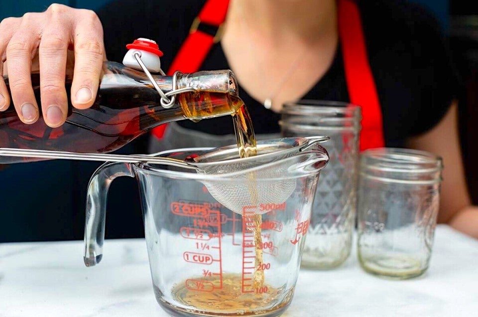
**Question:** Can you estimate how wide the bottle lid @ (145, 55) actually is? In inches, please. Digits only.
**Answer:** 0.9

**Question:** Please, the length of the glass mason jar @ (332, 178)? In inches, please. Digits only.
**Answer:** 5.0

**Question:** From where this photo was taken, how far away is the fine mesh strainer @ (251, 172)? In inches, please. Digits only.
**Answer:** 18.8

